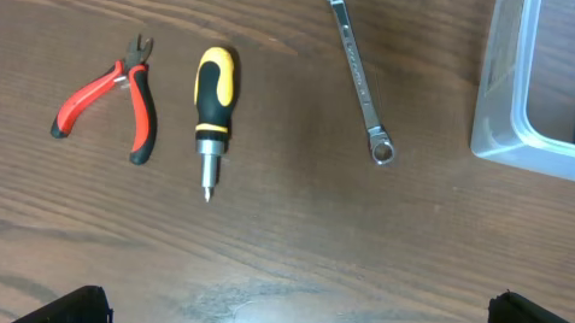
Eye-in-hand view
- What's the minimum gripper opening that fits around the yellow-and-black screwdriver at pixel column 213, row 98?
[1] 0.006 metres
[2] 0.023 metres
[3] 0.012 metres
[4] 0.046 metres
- [2]
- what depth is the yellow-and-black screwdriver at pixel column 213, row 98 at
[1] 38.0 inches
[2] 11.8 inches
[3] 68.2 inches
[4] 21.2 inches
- [2]
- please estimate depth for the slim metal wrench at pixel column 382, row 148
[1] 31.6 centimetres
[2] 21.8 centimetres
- [1]
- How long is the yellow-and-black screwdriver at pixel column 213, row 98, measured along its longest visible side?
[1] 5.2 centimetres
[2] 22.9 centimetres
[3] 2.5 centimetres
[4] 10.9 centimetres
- [4]
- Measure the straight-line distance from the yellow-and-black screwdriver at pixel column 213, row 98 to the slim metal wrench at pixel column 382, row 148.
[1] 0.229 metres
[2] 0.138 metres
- [2]
